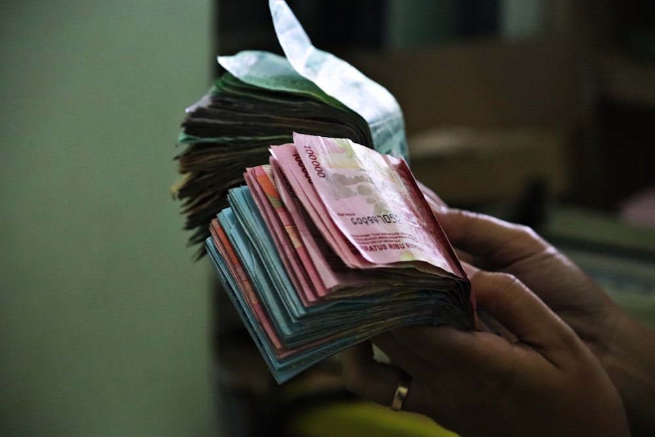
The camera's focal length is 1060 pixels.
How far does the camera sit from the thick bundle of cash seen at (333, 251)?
34.9 cm

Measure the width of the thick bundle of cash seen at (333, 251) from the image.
7.7 cm

